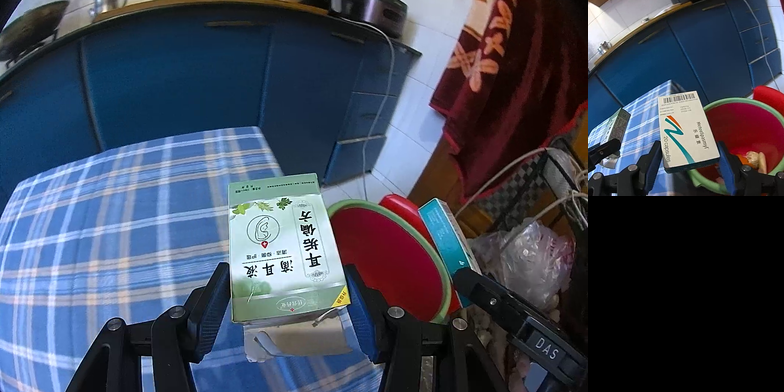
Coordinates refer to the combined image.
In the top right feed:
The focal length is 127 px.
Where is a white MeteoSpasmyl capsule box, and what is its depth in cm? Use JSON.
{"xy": [686, 131], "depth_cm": 11.8}
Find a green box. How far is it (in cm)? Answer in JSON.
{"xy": [615, 127], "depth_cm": 18.2}
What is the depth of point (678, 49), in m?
0.623
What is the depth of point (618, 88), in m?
0.629
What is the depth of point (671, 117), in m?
0.130
